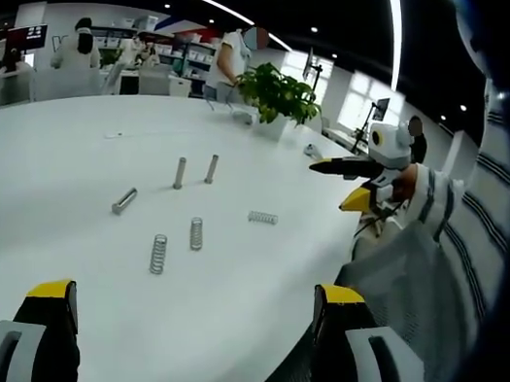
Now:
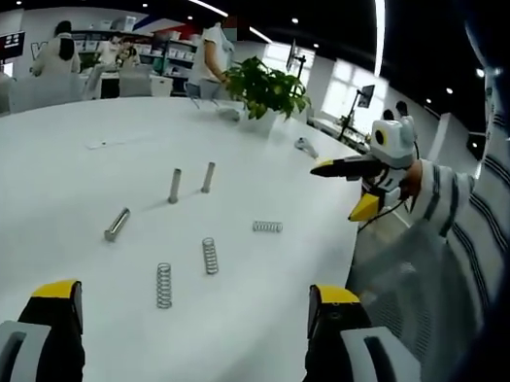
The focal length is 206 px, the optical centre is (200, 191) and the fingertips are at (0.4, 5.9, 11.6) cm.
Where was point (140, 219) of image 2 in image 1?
[146, 199]
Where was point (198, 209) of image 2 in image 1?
[200, 196]
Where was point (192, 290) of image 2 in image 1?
[185, 263]
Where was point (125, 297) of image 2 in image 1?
[123, 261]
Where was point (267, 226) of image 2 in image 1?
[262, 217]
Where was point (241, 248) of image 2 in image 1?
[235, 233]
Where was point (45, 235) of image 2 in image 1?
[57, 206]
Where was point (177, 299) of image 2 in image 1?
[169, 269]
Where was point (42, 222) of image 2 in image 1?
[55, 195]
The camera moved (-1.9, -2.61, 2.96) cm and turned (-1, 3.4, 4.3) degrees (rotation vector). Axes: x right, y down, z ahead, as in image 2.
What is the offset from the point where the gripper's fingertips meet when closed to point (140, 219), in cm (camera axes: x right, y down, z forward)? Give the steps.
Same point in image 1: (146, 199)
Lens distortion: small
Without the rotation = (146, 199) rotated by (1, -3.4, -4.3) degrees = (133, 200)
Disparity in y = 200 - 219 = -19 px
Pixels from centre = 200 - 191 = 9 px
Depth = (focal length * move down - pixels from centre * move ahead) / disparity = (206 * (-2.61) - 9 * 2.96) / (-19) = (-537.66 - 26.64) / (-19) = -564.3 / (-19) = 29.7 cm
Right of the camera ~ -8.9 cm
Down from the camera ~ 4.2 cm
From the fingertips = (right, down, depth) - fingertips = (-8.9, 4.2, 29.7) - (0.4, 5.9, 11.6) = (-9.3, -1.7, 18.1) cm
Would the fingertips close on that exact spot? no
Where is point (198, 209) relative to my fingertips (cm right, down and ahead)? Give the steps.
Same point in image 1: (200, 196)
Lens distortion: small
Without the rotation = (200, 196) rotated by (1, -3.4, -4.3) degrees = (188, 193)
Disparity in y = 193 - 209 = -16 px
Pixels from centre = 193 - 191 = 2 px
Depth = (focal length * move down - pixels from centre * move ahead) / disparity = (206 * (-2.61) - 2 * 2.96) / (-16) = (-537.66 - 5.92) / (-16) = -543.58 / (-16) = 34.0 cm
Right of the camera = (x - centre x) * depth / focal length = (198 - 200) * 34.0 / 206 = -0.3 cm
Down from the camera = (y - centre y) * depth / focal length = (209 - 191) * 34.0 / 206 = 3.0 cm
From the fingertips = (right, down, depth) - fingertips = (-0.3, 3.0, 34.0) - (0.4, 5.9, 11.6) = (-0.7, -2.9, 22.4) cm
Would the fingertips close on that exact spot? no
